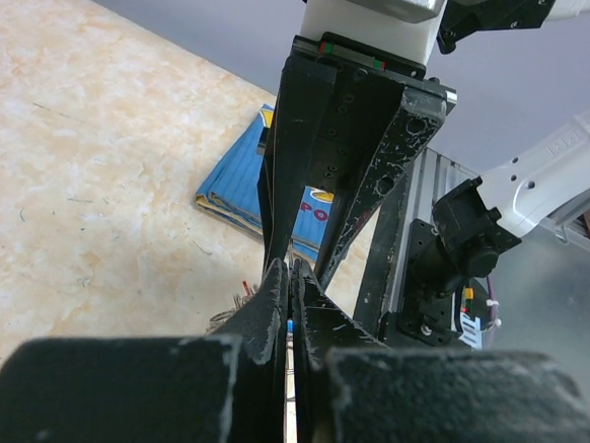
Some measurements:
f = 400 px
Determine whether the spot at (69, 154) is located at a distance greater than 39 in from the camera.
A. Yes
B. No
B. No
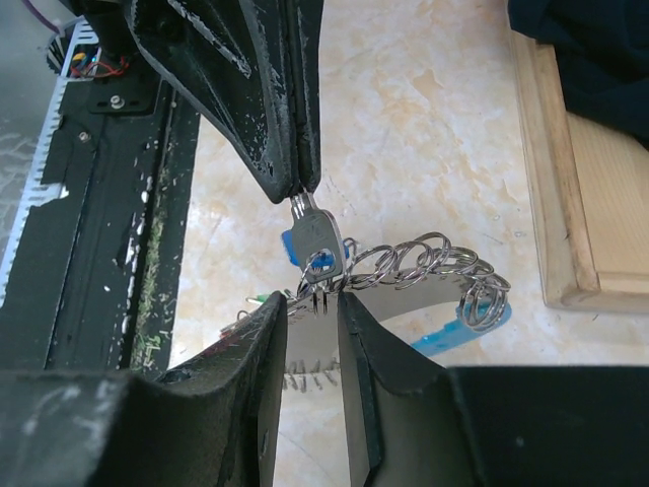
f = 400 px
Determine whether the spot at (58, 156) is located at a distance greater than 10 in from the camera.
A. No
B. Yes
B. Yes
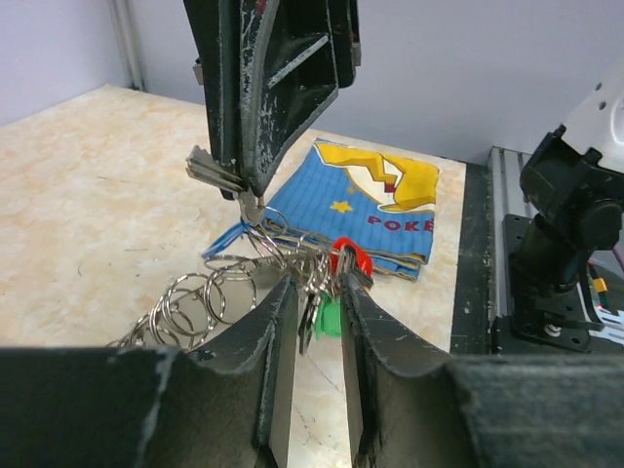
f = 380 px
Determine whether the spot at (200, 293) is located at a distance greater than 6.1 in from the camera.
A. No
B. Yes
B. Yes
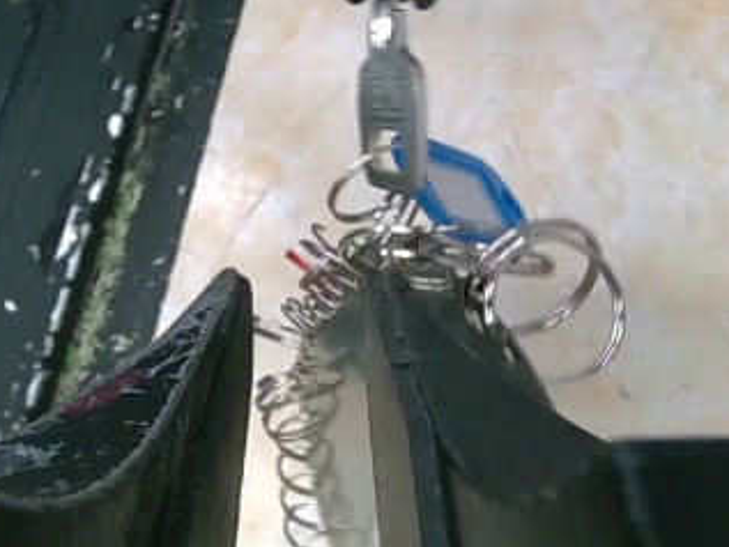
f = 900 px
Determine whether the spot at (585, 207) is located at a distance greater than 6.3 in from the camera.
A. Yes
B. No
A. Yes
